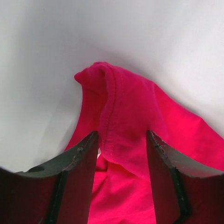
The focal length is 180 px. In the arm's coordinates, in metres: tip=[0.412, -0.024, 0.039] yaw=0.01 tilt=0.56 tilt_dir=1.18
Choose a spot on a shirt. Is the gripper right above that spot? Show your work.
Shirt: pixel (127, 107)
Spot straight below the gripper: (120, 134)
Offset right in the image ≈ 0.005 m
Offset up in the image ≈ 0.022 m
Image right, in the arm's axes = (cos(yaw), sin(yaw)) = (cos(0.01), sin(0.01)) = (1.000, 0.010)
Image up, in the arm's axes = (-sin(yaw), cos(yaw)) = (-0.010, 1.000)
Move = offset right · image right + offset up · image up = 0.005 · (1.000, 0.010) + 0.022 · (-0.010, 1.000) = (0.005, 0.022) m
Target = tip + move = (0.412, -0.024) + (0.005, 0.022) = (0.417, -0.002) m
Length of the move = √(0.005² + 0.022²) = 0.023 m
Lined up (within 0.02 m)? 0.023 ≥ 0.02, so no
